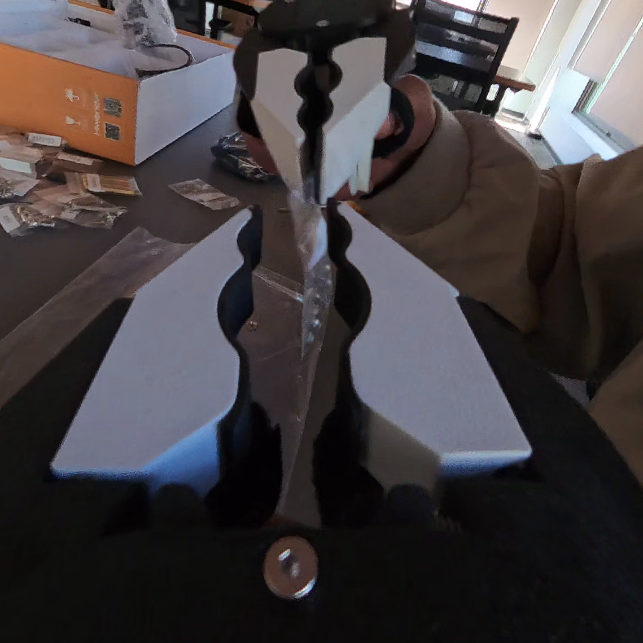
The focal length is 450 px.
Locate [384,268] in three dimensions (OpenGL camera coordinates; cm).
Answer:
(1.4, 1.3, -10.4)

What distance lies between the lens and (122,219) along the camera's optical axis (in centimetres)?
36.6

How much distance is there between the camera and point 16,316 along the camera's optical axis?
0.264 meters

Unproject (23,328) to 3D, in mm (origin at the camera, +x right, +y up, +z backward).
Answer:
(-174, -1, -259)

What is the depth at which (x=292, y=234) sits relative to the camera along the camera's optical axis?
0.424m

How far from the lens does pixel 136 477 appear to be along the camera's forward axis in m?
0.066

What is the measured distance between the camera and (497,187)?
0.363 m

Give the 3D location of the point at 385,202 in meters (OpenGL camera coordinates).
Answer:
(0.049, 0.096, -0.346)

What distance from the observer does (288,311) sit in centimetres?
33.8

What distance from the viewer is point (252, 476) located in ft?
0.778

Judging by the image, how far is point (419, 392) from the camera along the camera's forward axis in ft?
0.256

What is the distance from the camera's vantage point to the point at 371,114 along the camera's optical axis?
0.176 m
